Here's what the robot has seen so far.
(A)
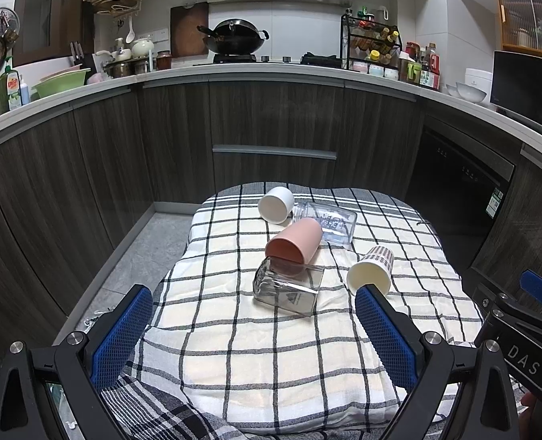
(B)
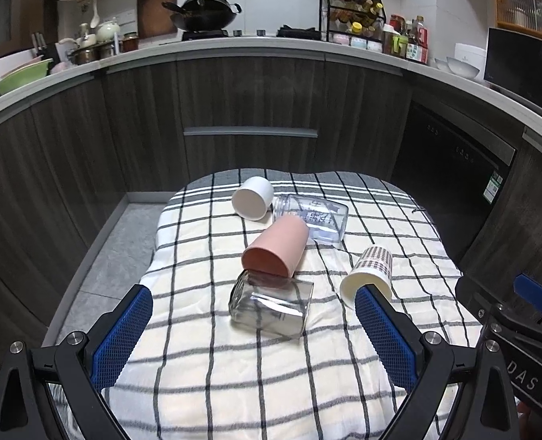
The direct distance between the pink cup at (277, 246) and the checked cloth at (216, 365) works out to 6.8 inches.
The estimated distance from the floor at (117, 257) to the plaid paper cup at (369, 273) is 42.5 inches.
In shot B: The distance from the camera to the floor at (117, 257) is 38.1 inches.
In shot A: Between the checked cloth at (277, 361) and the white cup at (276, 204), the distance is 12.6 inches.
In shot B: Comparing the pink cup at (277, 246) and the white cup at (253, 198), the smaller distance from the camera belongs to the pink cup.
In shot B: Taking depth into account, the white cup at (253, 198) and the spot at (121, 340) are 14.8 inches apart.
